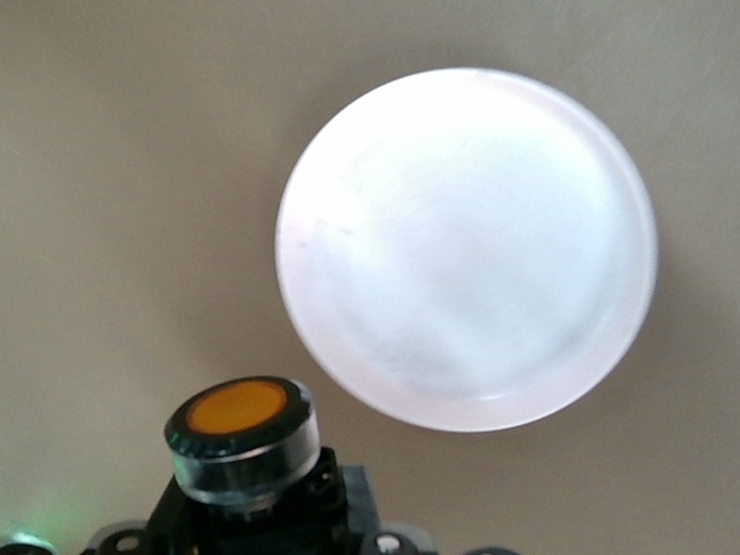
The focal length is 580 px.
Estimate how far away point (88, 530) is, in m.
0.48
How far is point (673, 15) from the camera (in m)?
0.24
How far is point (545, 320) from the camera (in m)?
0.29
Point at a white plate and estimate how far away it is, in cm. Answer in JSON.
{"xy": [466, 235], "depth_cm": 29.3}
